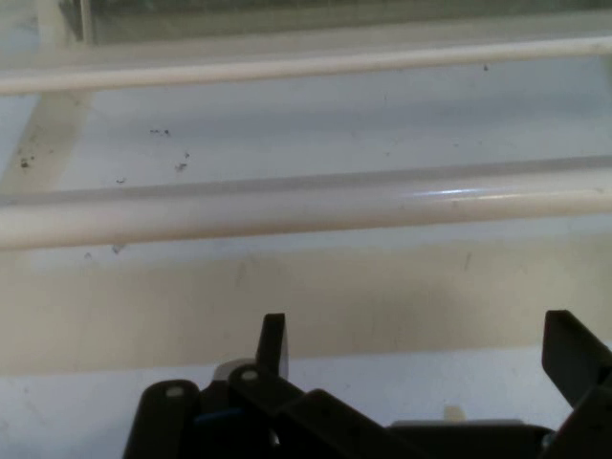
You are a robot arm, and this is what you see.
[request] Estimate the camera's range to the surface at <62, 173>.
[reply] 355 mm.
[request] Estimate the camera's range to the surface at <28, 113>.
[reply] 384 mm.
[request] Estimate the camera's range to the surface at <378, 169>.
[reply] 343 mm.
